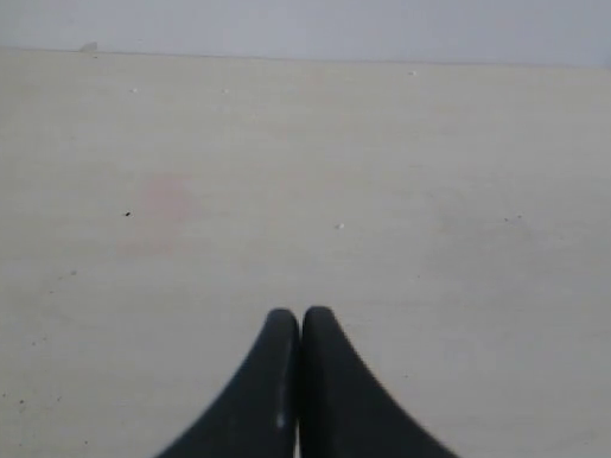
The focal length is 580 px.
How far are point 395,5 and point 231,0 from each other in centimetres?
17.6

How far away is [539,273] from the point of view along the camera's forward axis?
39.4cm

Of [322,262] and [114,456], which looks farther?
[322,262]

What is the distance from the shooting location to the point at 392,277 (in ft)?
1.264

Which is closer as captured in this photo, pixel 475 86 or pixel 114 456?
pixel 114 456

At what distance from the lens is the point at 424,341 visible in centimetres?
34.5

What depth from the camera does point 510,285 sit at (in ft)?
1.260

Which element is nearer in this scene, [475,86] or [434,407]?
[434,407]

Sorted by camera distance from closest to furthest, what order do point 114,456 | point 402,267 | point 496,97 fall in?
point 114,456 → point 402,267 → point 496,97

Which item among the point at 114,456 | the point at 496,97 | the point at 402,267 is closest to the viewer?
the point at 114,456

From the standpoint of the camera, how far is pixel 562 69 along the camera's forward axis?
66.3 centimetres

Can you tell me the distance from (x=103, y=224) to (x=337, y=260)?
167 millimetres

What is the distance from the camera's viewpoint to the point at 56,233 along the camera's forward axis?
40.7 centimetres

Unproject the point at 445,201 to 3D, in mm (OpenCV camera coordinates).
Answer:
(109, -22, 455)

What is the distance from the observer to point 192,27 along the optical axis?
634 mm

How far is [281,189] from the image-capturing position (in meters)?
0.457

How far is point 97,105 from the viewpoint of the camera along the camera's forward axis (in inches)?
21.82

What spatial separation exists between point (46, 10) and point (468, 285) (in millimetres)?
527

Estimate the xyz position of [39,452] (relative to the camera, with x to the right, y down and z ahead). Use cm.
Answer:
(-12.5, 10.5, 28.4)

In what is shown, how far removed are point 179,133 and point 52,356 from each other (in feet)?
0.813

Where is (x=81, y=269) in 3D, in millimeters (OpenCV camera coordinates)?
(-144, 26, 380)

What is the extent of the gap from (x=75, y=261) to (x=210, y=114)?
0.216m

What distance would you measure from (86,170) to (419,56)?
1.279 feet
